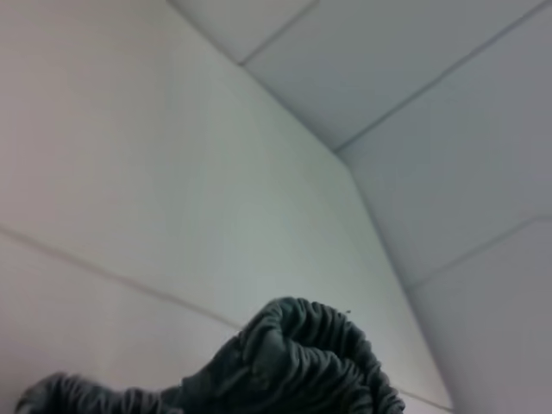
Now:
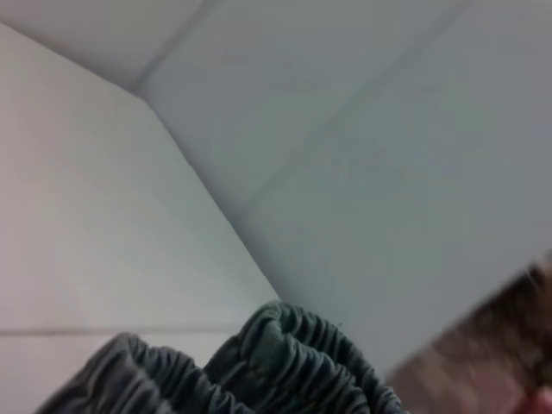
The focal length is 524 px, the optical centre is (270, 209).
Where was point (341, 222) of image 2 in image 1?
[521, 320]
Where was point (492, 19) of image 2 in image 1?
out of view
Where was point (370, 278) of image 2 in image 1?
[542, 382]
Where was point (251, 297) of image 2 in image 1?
[417, 367]
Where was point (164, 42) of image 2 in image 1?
[374, 120]
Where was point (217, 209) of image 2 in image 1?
[392, 276]
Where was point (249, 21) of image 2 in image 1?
[460, 115]
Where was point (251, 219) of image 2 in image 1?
[424, 294]
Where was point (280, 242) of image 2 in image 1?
[450, 324]
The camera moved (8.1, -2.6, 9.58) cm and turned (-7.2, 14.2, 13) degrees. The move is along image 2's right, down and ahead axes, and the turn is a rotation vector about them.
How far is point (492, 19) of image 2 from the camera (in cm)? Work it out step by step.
In image 1: out of view, so can't triangulate
Estimated depth ≈ 74.3 cm
